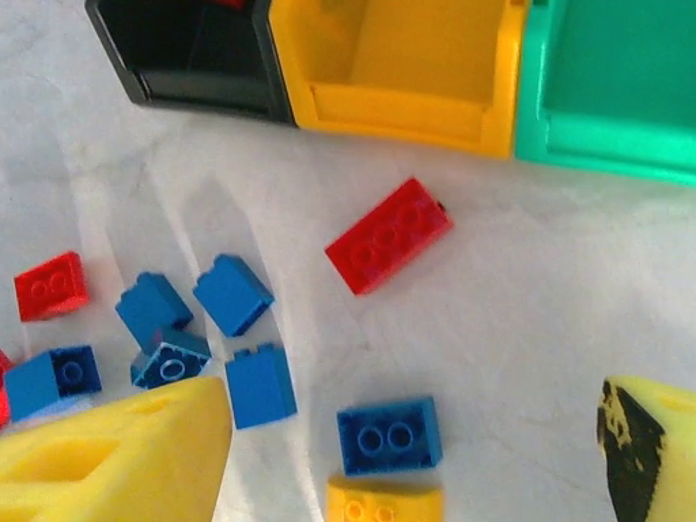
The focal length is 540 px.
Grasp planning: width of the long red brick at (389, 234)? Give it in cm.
3.5 cm
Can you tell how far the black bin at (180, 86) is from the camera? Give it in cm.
32.0 cm
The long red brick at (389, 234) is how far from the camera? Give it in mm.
286 mm
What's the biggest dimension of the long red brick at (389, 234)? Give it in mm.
64 mm
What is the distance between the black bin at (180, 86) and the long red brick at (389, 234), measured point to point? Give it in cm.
15.8 cm
